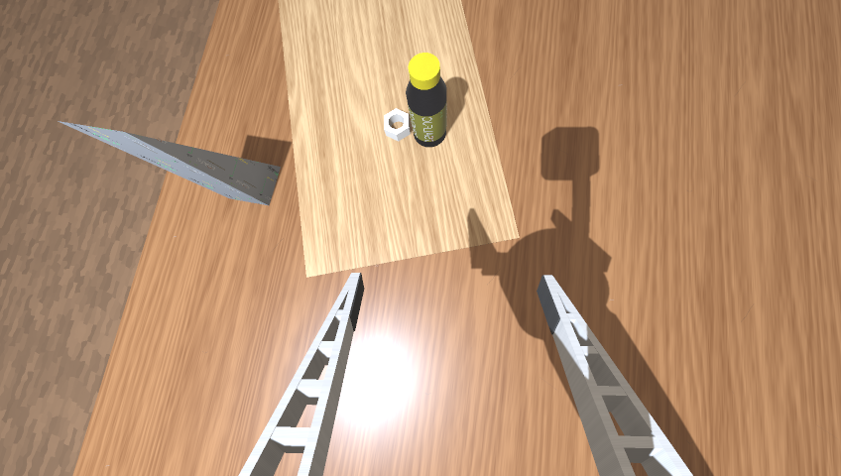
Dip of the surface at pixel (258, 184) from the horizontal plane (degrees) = 90
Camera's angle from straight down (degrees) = 11
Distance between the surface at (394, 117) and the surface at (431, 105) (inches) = 4
